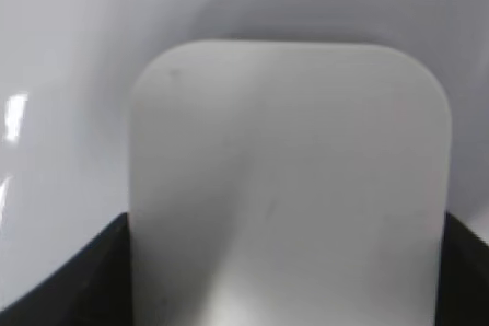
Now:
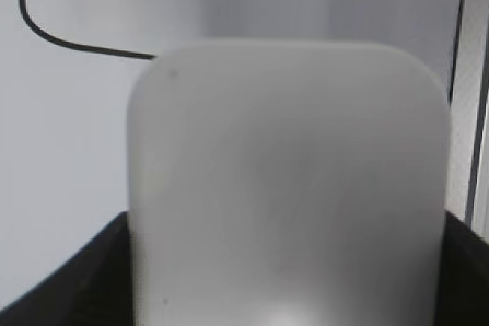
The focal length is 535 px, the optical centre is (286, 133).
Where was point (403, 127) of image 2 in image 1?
moved
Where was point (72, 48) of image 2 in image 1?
out of view
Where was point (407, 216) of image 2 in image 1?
moved
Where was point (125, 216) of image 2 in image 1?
on the gripper
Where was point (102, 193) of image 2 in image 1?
out of view
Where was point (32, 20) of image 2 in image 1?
out of view
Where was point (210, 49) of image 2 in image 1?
moved
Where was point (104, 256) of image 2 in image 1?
on the gripper
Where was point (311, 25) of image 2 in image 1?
out of view
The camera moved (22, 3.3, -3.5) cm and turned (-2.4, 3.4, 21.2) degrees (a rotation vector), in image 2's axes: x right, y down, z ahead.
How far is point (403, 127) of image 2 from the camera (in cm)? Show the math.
Same point in image 1: it moved, so can't triangulate
Estimated depth ~ 10.0 cm
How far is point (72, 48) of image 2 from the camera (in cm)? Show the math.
Same point in image 1: out of view, so can't triangulate
Estimated depth ~ 19.0 cm
